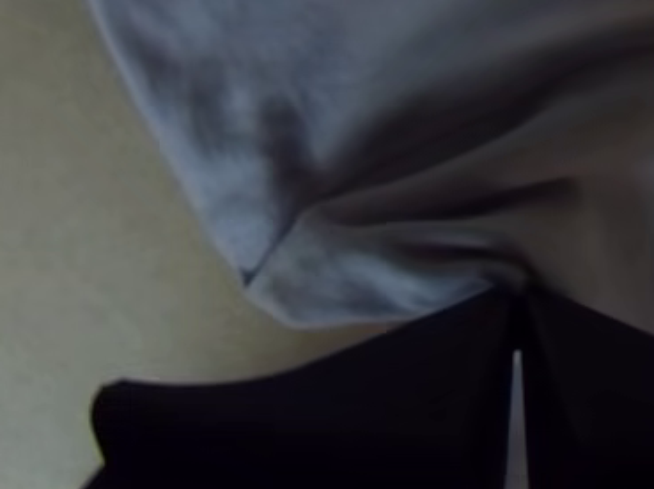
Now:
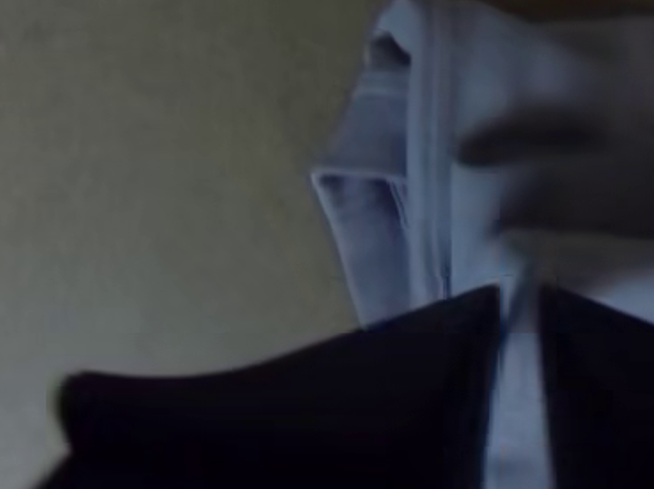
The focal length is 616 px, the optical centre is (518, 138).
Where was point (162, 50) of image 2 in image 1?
out of view
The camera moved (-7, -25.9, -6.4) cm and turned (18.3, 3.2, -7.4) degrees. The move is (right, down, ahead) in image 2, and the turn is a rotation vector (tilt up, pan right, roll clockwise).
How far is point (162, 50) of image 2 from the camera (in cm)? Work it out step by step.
Match in image 1: out of view, so can't triangulate
Estimated depth ≈ 14.8 cm
